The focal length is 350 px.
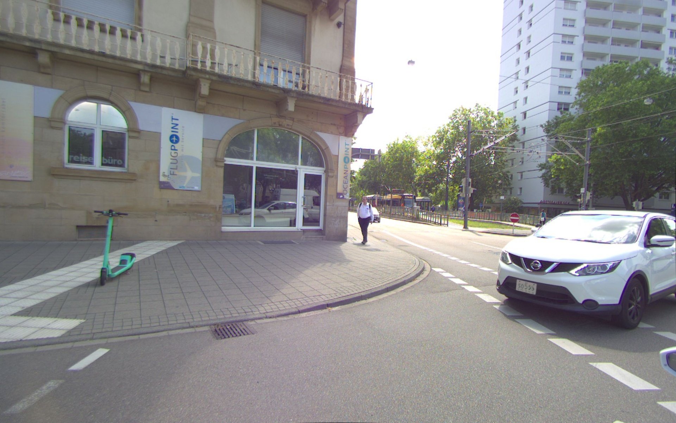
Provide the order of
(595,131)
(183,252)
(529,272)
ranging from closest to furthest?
1. (529,272)
2. (183,252)
3. (595,131)

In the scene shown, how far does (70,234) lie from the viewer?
29.2 feet

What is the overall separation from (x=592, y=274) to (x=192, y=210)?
381 inches

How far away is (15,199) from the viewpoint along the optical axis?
831 cm

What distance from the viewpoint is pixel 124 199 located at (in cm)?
943

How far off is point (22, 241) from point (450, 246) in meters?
13.3

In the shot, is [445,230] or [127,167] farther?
[445,230]

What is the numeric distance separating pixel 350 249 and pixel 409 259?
6.25 feet

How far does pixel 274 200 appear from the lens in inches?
619

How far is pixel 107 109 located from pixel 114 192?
7.10ft

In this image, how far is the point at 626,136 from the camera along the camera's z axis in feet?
130

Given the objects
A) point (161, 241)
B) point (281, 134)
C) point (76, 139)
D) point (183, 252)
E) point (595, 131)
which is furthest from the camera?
point (595, 131)

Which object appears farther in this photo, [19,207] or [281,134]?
[281,134]

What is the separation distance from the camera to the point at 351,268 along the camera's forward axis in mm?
7663

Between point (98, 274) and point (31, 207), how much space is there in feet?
16.1

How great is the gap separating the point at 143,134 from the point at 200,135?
146 centimetres

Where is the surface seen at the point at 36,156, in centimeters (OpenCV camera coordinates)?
(-742, -134, 844)

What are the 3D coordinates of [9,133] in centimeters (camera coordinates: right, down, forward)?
(-780, -182, 817)

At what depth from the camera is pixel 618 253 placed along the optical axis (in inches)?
188

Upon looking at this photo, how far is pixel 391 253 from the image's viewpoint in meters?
10.3

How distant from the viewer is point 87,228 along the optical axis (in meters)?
9.15

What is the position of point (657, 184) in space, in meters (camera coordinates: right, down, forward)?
(48.06, -4.34, 52.55)
